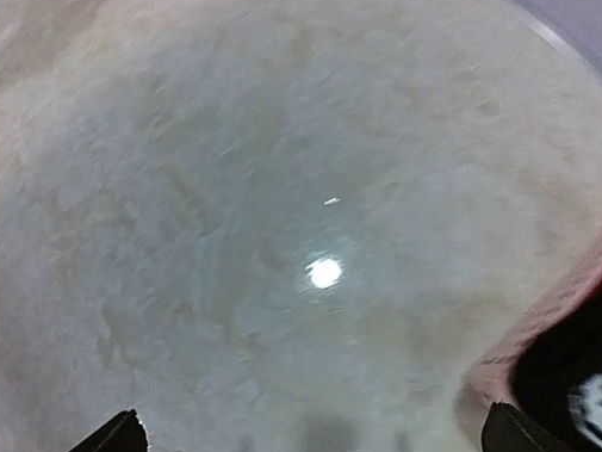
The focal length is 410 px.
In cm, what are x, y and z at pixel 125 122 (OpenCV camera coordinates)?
(-15.7, -9.2, 33.3)

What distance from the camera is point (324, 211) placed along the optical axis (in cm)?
29.7

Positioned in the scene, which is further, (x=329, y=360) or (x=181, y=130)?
(x=181, y=130)

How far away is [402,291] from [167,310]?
0.553 ft

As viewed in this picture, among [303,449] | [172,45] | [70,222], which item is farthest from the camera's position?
[172,45]

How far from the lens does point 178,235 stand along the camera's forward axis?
0.298 m

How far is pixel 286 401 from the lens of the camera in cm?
25.8

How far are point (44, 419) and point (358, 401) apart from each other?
24.8 centimetres

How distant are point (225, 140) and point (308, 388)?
0.653ft

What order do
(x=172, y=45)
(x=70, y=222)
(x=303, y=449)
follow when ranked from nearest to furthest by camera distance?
(x=303, y=449), (x=70, y=222), (x=172, y=45)

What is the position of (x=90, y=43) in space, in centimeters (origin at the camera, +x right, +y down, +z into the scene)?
(-23.0, -19.7, 37.1)

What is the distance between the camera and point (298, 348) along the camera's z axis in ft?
0.880

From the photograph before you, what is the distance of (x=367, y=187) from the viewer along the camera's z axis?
0.987ft

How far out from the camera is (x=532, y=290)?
26.9cm

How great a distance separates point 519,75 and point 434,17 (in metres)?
0.102

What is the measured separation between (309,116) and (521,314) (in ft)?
0.742

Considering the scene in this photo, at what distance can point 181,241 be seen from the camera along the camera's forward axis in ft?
0.971

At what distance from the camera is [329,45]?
34.5 centimetres

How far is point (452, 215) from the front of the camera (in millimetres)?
291

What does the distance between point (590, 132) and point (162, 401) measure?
428 millimetres

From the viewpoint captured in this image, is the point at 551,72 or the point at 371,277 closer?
the point at 371,277

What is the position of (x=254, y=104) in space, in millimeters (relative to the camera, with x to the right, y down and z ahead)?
(-39, -102, 329)
